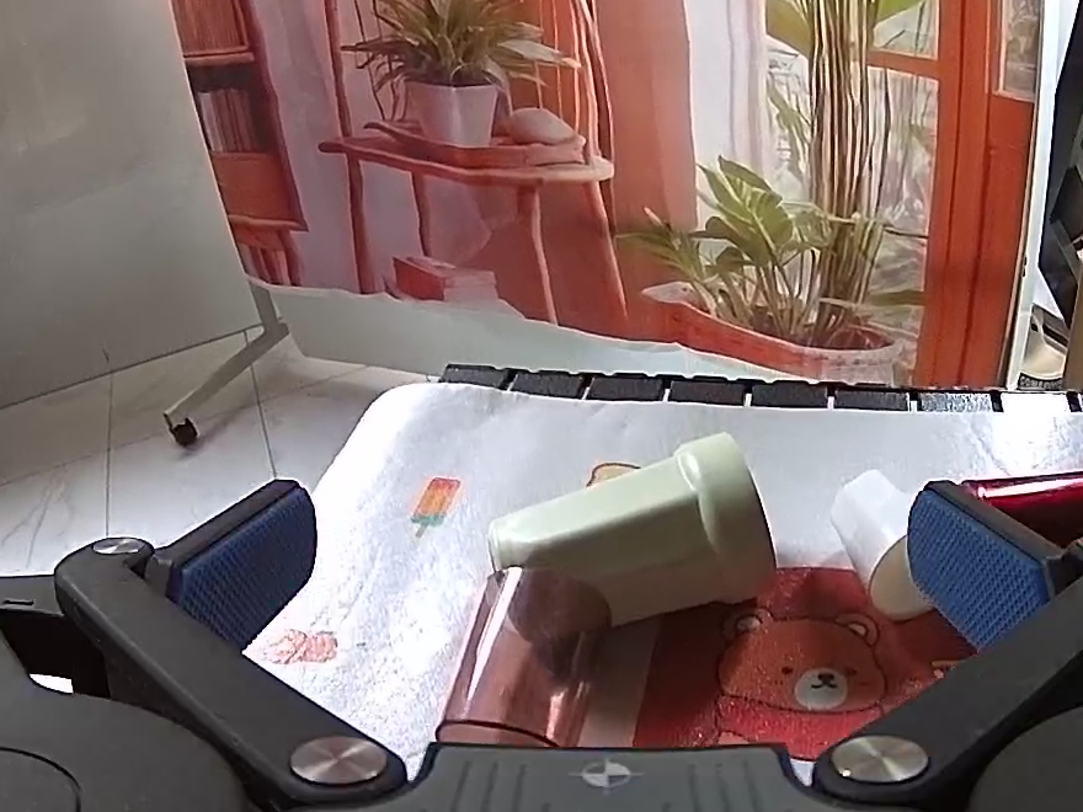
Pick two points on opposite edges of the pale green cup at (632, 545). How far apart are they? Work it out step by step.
Physical size ≈ 7.4 cm
Edges: (606, 480), (660, 613)
Size in pixels = sqrt((660 - 606)^2 + (613 - 480)^2) = 144 px
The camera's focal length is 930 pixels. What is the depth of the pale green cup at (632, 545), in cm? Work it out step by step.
Depth = focal length * physical size / size in pixels = 930 * 7.4 / 144 = 47.8 cm
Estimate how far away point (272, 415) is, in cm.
149.1
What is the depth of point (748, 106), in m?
0.993
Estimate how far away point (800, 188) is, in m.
1.014
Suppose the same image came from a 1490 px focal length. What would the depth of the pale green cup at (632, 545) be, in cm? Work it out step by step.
Depth = focal length * physical size / size in pixels = 1490 * 7.4 / 144 = 76.6 cm
